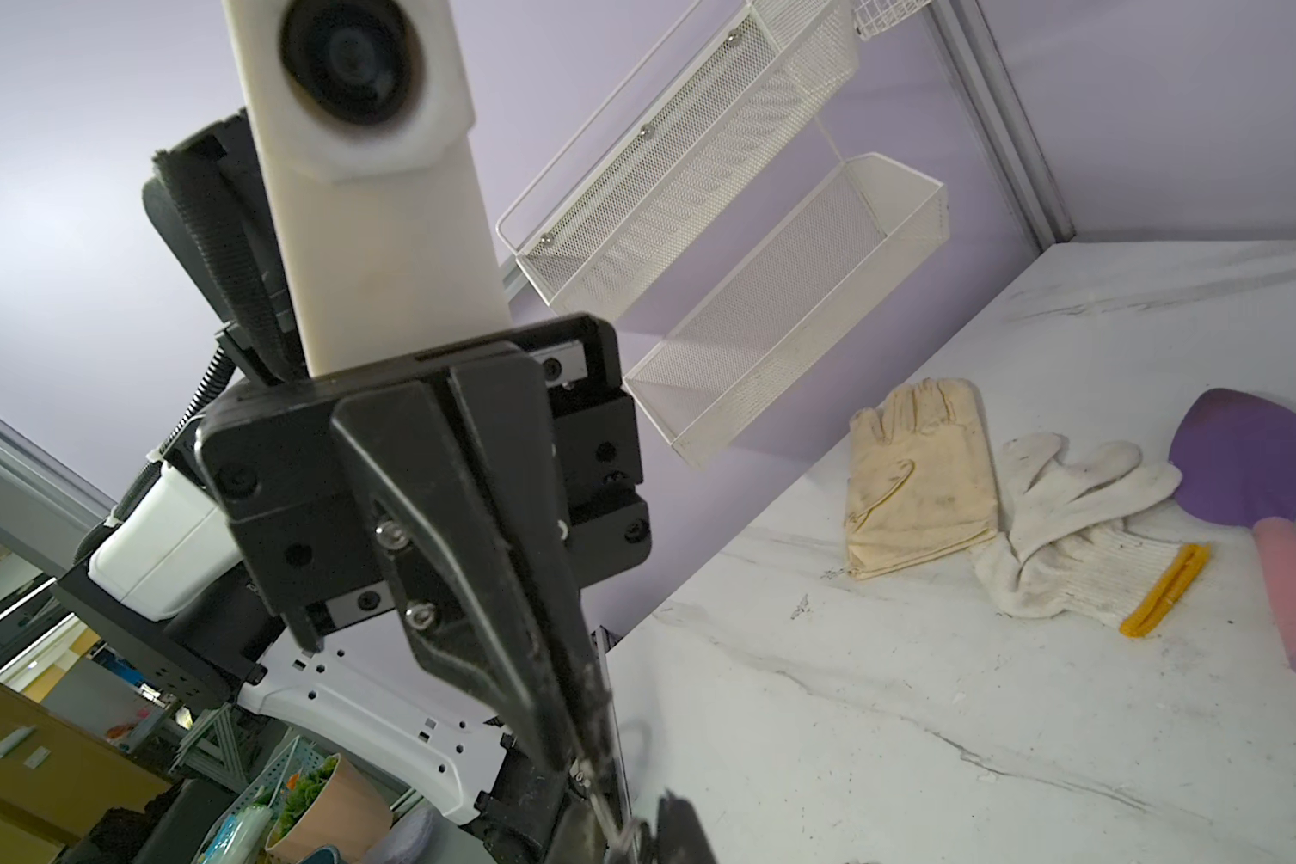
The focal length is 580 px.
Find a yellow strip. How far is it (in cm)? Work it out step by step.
Position in the image: (1186, 567)
Edges: (1131, 636), (1202, 545)
Size in the image = sqrt((1202 - 1131)**2 + (636 - 545)**2) = 115 px
Physical size ~ 6.8 cm
Distance from the camera = focal length * physical size / size in the image = 580 * 6.8 / 115 = 34.3 cm
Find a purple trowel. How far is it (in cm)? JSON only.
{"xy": [1255, 460], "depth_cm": 36.0}
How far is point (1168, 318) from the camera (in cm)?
48.6
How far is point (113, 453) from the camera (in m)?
0.650
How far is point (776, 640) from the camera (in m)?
0.563
